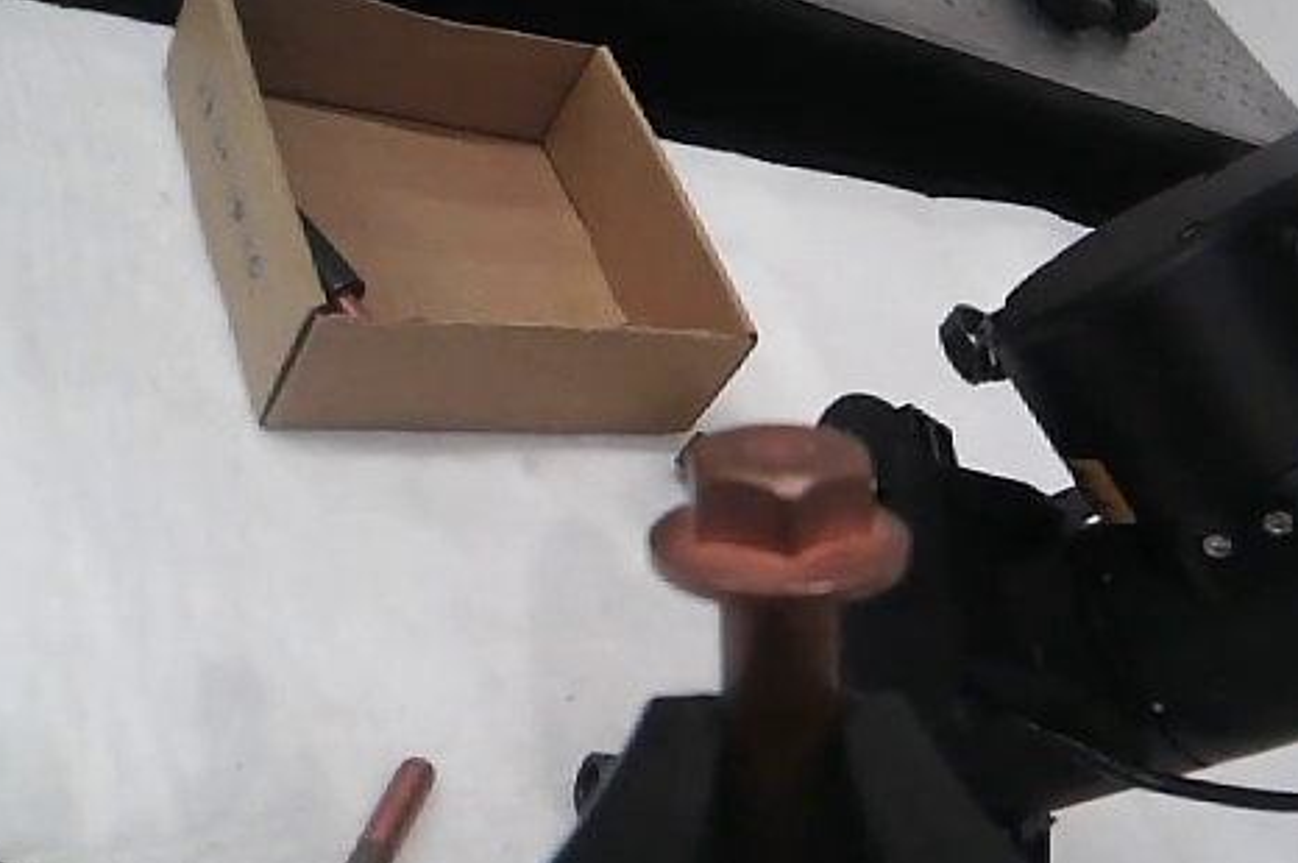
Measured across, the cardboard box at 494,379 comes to 15.8 cm.
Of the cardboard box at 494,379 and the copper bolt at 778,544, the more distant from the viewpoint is the cardboard box.
